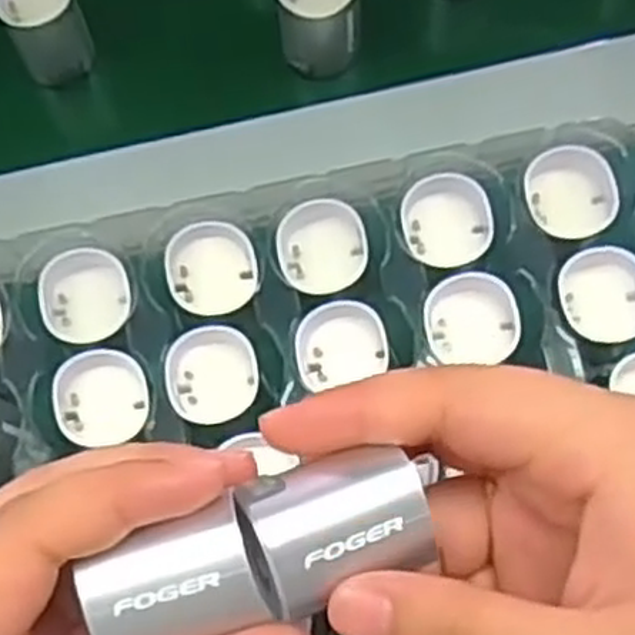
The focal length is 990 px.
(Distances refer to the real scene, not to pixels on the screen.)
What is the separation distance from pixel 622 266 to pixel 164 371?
0.14m

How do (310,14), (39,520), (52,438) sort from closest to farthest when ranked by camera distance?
(39,520), (52,438), (310,14)

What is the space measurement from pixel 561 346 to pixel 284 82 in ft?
3.18

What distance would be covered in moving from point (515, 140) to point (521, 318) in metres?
0.06

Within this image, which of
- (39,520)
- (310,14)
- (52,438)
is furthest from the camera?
(310,14)

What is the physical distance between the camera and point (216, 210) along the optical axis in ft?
1.04

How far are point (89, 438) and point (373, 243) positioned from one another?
0.11 m

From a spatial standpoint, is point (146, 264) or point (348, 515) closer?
point (348, 515)

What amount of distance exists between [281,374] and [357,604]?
4.54 inches

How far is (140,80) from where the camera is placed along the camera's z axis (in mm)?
1227

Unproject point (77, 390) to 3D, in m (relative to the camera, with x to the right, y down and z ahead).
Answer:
(-0.074, 0.023, 0.306)

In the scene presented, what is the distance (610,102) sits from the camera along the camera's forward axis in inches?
14.51

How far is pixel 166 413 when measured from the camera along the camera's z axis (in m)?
0.29

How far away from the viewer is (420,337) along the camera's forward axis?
300 mm

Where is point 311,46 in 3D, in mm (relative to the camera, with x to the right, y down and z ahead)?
(-2, -98, 379)

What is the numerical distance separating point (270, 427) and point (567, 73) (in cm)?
22.4

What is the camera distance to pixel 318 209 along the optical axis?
0.32 m

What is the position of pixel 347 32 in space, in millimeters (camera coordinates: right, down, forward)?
(11, -103, 376)

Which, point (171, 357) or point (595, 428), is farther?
point (171, 357)

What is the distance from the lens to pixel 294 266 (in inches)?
12.65

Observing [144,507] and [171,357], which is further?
[171,357]

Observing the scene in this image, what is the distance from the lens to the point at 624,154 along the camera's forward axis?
12.44 inches

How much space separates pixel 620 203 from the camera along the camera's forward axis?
31.4 centimetres
